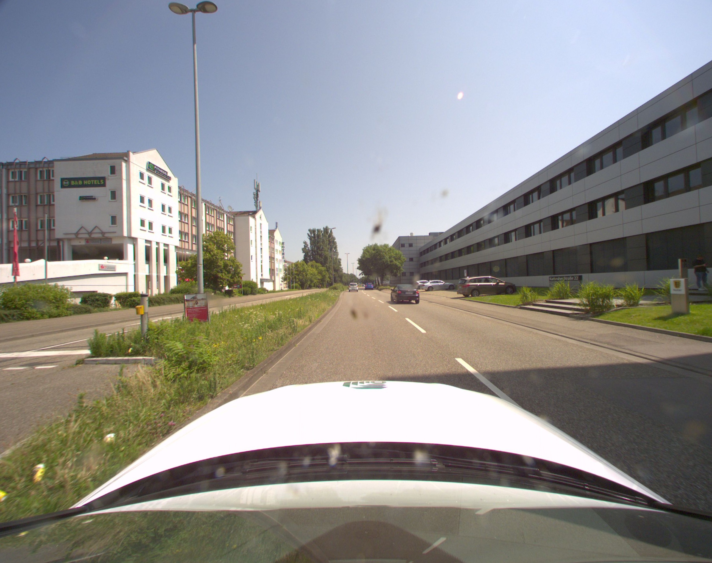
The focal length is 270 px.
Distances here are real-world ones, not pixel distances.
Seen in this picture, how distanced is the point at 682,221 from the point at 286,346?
21139 mm

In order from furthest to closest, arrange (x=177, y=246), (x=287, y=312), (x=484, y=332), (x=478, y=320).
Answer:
(x=177, y=246)
(x=478, y=320)
(x=287, y=312)
(x=484, y=332)

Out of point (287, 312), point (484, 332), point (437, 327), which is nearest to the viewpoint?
point (484, 332)

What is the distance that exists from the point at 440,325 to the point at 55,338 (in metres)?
14.6

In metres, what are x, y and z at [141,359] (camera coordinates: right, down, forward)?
(-4.63, 1.65, 5.62)

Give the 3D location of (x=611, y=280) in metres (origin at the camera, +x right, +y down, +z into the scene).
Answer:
(17.42, 0.05, 18.53)

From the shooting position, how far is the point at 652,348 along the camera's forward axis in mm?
5466

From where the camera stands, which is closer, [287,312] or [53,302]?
[287,312]

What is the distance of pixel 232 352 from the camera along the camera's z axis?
5103 mm

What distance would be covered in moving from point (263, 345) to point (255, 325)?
62.0 inches

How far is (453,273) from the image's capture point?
5198 cm

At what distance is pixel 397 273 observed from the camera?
228 feet

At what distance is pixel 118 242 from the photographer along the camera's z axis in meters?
31.4

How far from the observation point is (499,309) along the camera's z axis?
12.9 meters

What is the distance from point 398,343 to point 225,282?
3366 cm

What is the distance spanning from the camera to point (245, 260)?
185 feet

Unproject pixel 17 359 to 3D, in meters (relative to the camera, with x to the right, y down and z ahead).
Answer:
(-8.92, 2.04, 6.93)

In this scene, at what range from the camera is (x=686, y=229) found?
14374 mm

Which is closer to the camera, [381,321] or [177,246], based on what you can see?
[381,321]

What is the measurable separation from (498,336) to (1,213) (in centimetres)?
5271

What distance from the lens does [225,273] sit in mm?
34463

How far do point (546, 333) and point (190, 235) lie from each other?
48425mm

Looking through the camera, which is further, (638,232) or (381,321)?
(638,232)
